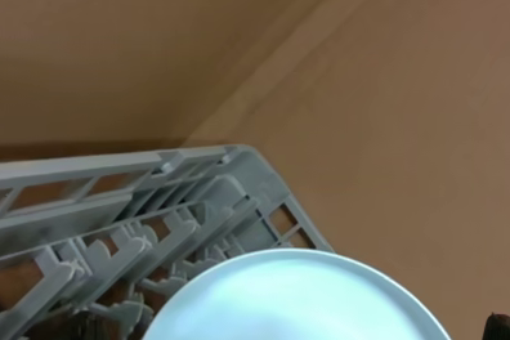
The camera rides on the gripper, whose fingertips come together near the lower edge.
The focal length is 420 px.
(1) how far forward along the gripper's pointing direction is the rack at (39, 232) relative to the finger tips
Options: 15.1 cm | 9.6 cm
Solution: 15.1 cm
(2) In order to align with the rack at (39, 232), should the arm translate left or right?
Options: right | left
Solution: left
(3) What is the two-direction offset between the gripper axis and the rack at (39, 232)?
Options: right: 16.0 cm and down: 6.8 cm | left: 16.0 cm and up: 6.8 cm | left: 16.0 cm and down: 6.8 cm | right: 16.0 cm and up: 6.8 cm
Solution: left: 16.0 cm and down: 6.8 cm
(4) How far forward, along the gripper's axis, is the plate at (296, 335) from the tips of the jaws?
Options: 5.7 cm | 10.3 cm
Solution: 10.3 cm
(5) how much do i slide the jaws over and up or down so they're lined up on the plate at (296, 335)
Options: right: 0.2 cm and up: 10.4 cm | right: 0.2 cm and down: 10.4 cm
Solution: right: 0.2 cm and down: 10.4 cm
